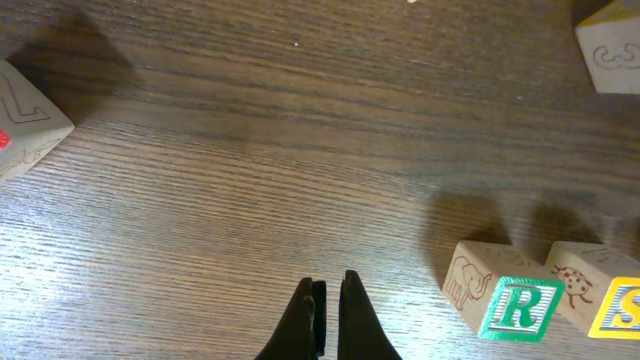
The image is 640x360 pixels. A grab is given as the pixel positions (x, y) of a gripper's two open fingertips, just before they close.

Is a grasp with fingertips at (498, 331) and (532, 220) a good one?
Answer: Yes

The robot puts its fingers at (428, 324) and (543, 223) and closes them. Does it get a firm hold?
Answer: Yes

